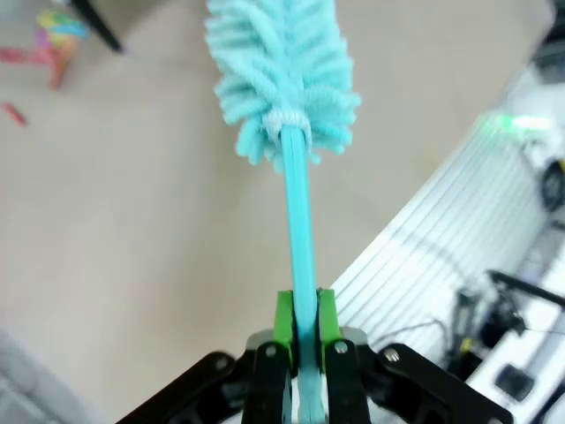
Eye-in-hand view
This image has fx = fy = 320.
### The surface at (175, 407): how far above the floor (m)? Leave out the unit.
0.296

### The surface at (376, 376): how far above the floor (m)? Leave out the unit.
0.294

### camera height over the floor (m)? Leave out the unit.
0.369

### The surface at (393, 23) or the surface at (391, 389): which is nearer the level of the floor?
surface at (393, 23)

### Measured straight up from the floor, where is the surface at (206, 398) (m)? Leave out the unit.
0.289

